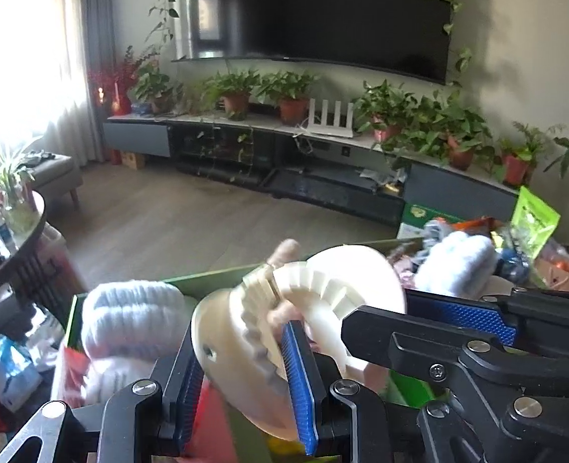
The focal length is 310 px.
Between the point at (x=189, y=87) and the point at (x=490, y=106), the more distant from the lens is the point at (x=189, y=87).
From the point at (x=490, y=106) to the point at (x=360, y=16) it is 0.7 m.
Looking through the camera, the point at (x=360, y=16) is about 1.2 m away.
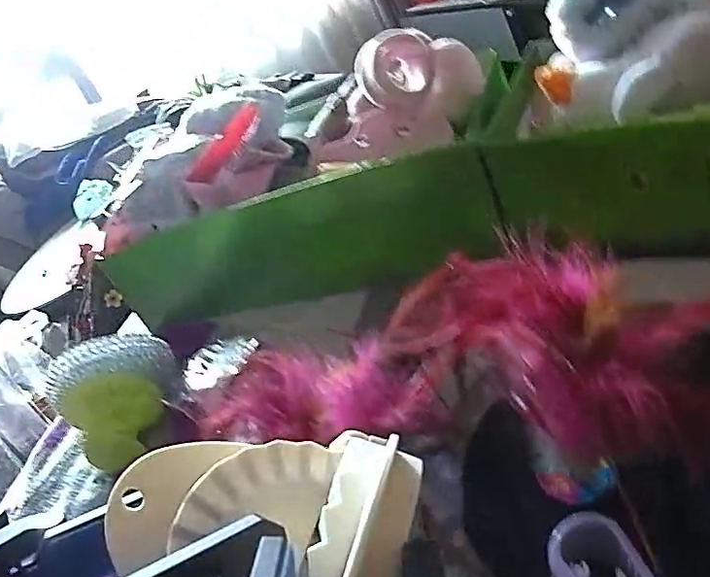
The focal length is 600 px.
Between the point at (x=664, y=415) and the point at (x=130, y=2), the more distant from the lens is the point at (x=130, y=2).
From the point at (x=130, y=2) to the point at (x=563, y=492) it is 2.7 m.
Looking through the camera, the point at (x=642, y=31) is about 0.3 m away.
